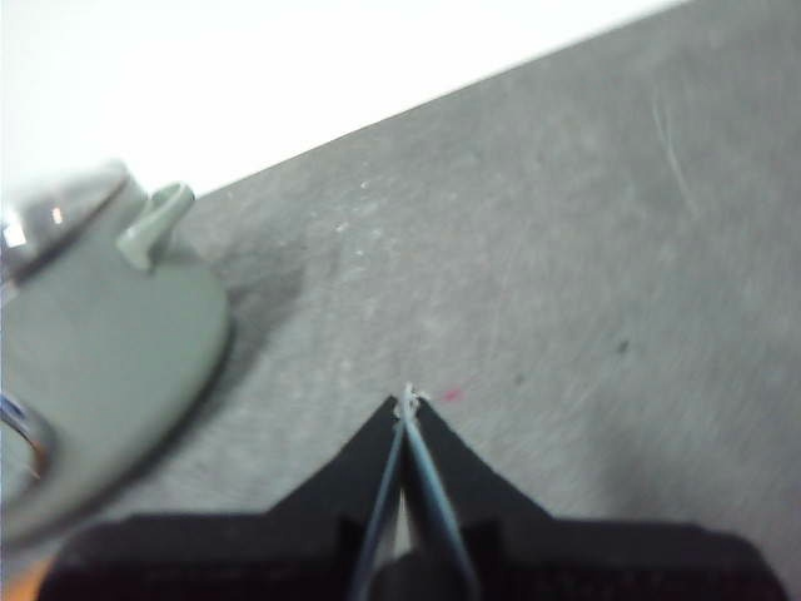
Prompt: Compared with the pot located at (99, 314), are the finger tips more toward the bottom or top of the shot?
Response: bottom

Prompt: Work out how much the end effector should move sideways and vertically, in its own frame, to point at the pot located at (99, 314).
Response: left 17.6 centimeters, down 5.3 centimeters

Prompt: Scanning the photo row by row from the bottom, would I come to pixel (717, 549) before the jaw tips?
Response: yes

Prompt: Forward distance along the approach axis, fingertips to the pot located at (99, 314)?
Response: 18.2 centimeters

